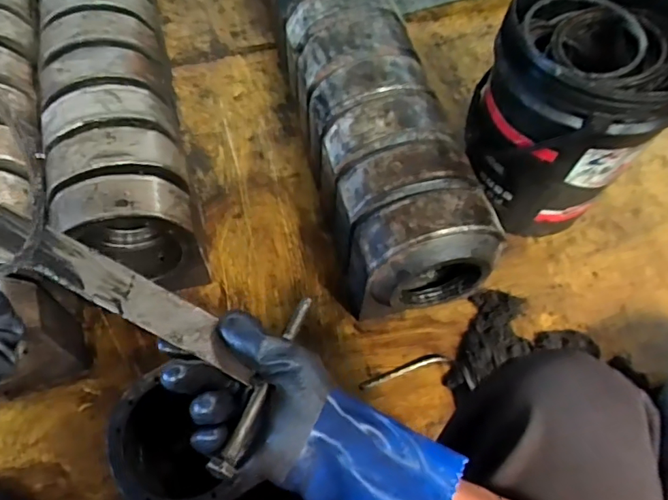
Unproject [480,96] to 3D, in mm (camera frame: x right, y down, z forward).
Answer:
(270, -282, 995)

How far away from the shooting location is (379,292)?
80.8 centimetres

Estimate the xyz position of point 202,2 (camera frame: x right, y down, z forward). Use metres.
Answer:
(-0.356, -0.663, 1.419)

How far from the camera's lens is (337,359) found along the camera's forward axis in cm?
91.7

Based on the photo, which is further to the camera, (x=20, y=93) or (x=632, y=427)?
(x=20, y=93)

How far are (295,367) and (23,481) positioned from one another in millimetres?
677

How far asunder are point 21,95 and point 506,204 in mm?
918

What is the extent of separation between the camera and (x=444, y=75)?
4.270ft

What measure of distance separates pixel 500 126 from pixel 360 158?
24.5 centimetres

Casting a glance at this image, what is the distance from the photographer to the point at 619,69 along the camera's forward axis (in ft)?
2.603

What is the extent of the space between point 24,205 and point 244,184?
42.7 cm

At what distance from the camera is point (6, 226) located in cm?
35.6

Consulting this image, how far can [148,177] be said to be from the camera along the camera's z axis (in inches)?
31.77

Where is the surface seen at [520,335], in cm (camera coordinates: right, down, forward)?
(34.0, 15.7, 95.3)

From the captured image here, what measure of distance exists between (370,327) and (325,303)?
0.099m

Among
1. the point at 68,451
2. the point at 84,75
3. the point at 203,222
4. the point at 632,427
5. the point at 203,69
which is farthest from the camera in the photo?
the point at 203,69

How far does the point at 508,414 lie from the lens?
39.8 centimetres

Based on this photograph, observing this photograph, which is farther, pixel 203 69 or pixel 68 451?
pixel 203 69

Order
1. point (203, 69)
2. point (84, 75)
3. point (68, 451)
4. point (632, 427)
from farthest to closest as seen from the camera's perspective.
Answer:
point (203, 69)
point (84, 75)
point (68, 451)
point (632, 427)

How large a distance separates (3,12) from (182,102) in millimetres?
376

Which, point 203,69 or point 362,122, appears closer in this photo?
point 362,122

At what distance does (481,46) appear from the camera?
1.358 metres

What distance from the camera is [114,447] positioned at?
27.28 inches
